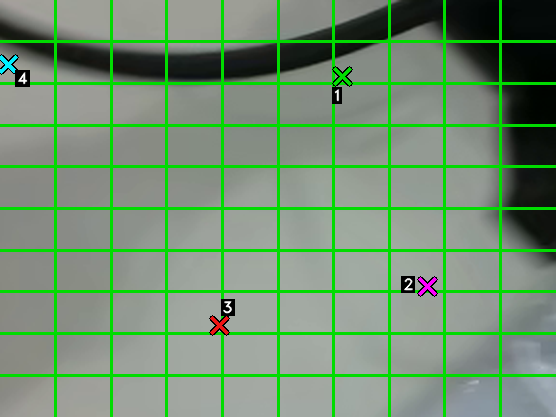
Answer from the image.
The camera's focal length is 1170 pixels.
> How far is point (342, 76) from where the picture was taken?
0.44 m.
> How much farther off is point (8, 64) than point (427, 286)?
0.14 m.
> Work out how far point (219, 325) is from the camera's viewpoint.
0.41 m.
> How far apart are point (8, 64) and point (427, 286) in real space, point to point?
0.23 m.
